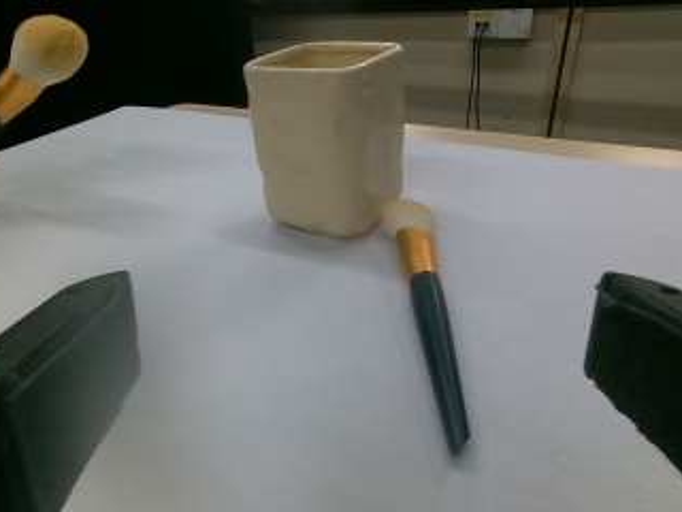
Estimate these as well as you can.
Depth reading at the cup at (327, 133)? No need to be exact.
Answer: 26 cm
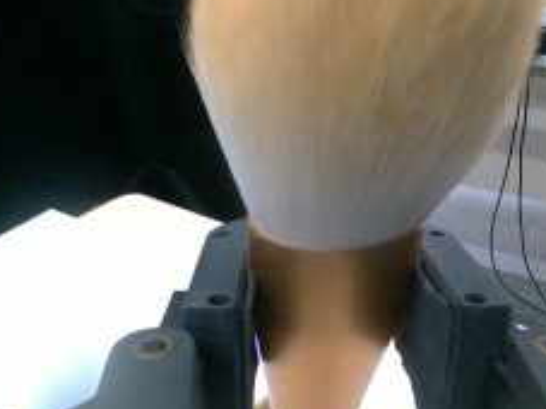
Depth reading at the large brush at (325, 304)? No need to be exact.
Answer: 8 cm
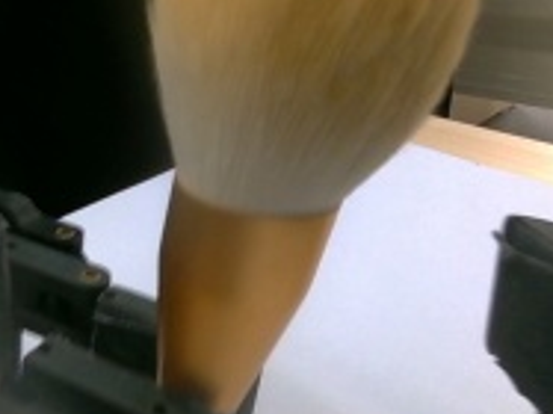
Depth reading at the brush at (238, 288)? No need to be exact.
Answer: 10 cm
